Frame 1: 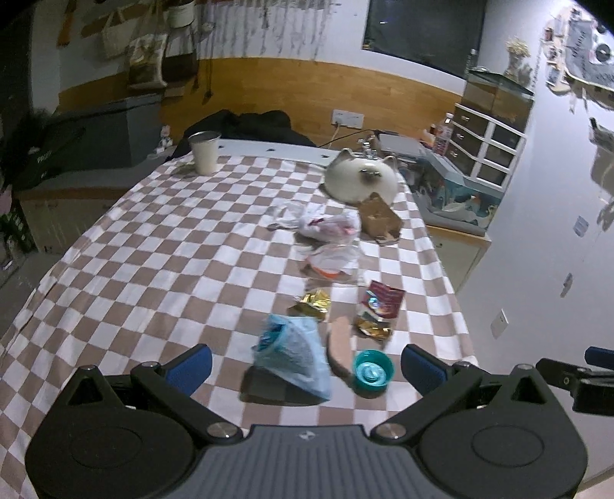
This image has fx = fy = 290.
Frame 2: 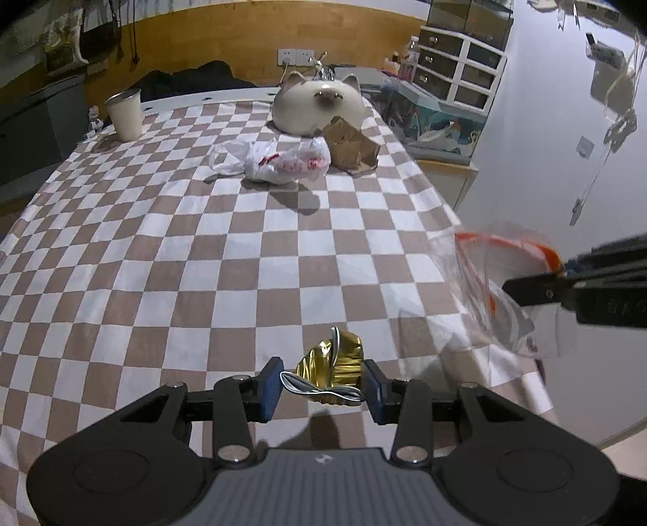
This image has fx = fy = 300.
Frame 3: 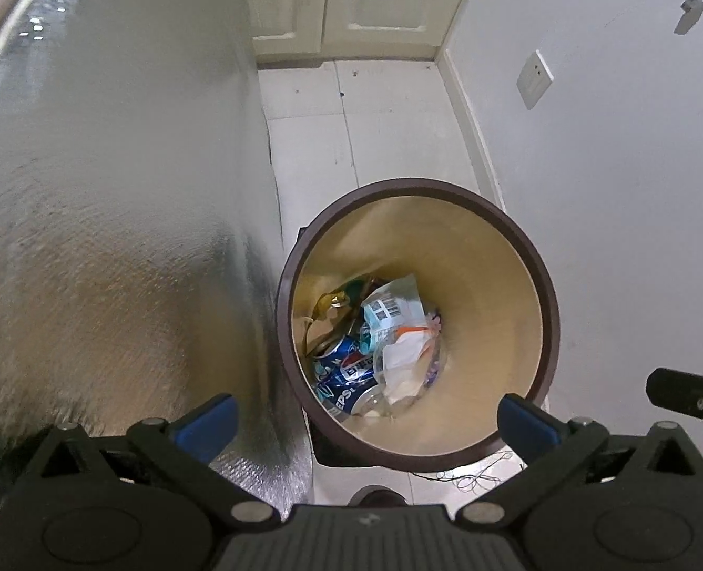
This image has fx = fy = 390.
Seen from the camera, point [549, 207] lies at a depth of 69.3 cm.
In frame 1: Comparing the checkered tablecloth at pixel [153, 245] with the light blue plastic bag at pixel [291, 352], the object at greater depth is the checkered tablecloth.
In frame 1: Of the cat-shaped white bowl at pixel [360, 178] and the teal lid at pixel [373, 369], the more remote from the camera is the cat-shaped white bowl.
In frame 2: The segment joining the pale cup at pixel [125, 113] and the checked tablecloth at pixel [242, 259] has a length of 48.1 cm.
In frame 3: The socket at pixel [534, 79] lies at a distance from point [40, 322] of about 83.7 cm.
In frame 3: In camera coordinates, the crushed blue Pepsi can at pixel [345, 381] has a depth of 49.7 cm.
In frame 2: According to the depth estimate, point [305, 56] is 110.4 cm from the camera.
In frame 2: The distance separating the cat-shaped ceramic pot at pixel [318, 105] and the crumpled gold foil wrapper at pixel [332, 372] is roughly 47.7 cm.
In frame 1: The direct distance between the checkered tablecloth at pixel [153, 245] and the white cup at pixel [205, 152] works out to 32.5 cm.
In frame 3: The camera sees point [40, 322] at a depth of 8.4 cm.
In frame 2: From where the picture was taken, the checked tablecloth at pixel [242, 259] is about 29.7 cm away.
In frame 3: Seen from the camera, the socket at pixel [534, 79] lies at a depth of 64.8 cm.
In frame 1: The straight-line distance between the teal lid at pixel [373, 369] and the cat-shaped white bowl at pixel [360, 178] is 43.2 cm.
